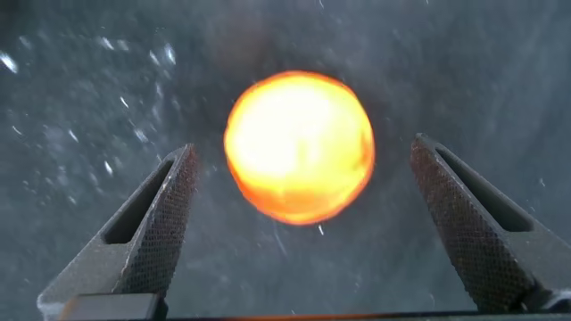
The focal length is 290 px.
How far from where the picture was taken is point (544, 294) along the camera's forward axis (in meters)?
0.061

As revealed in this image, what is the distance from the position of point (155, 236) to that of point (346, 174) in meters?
0.073

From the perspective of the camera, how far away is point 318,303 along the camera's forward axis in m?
0.197

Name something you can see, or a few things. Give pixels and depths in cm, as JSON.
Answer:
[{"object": "orange", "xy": [299, 146], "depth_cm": 11.0}]

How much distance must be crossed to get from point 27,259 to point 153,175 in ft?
0.492

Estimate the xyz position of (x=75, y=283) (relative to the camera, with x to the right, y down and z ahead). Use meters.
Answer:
(-0.047, 0.028, 0.065)

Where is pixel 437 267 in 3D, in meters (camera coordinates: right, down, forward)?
(0.108, 0.074, 0.196)

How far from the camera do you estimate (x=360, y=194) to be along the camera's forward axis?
0.184m

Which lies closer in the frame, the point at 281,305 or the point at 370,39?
the point at 370,39

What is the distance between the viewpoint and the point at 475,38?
174mm

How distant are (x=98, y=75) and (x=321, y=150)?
5.40 inches

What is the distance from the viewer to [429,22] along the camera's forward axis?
0.559 ft

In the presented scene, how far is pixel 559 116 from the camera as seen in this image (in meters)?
0.184

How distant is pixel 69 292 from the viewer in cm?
6.3

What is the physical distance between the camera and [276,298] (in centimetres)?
19.5

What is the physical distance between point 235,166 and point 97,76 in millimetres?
107
